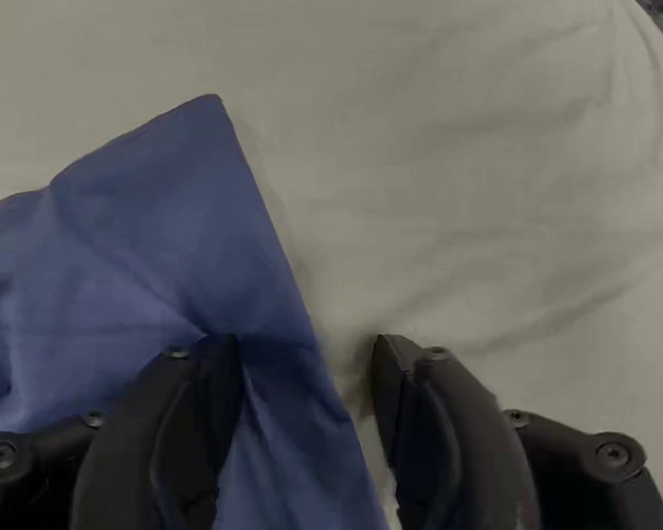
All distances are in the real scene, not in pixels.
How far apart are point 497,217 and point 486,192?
1.3 centimetres

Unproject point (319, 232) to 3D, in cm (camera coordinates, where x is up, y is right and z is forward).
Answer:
(1.3, -0.5, 12.5)

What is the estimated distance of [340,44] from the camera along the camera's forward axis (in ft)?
0.48

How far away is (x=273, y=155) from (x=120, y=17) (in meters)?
0.18

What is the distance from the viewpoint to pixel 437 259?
127 millimetres

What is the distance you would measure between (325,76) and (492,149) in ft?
0.30

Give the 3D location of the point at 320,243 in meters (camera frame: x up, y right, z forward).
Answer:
(0.008, -0.004, 0.124)

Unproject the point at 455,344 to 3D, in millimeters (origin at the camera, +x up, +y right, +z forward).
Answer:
(-32, 48, 119)

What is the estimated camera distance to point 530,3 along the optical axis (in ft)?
0.59

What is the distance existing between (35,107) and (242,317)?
0.19 metres

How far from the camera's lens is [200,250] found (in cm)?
10.9

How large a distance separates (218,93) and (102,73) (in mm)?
86

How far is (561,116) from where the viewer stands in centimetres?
15.2

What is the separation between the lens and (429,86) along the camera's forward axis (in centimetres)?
14.5

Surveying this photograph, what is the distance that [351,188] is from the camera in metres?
0.13

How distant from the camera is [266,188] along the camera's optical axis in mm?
126

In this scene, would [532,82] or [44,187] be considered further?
[532,82]

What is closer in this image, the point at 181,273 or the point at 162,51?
the point at 181,273

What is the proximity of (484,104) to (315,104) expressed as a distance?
0.09m

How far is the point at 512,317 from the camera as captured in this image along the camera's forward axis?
0.12 m

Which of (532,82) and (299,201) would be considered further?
(532,82)
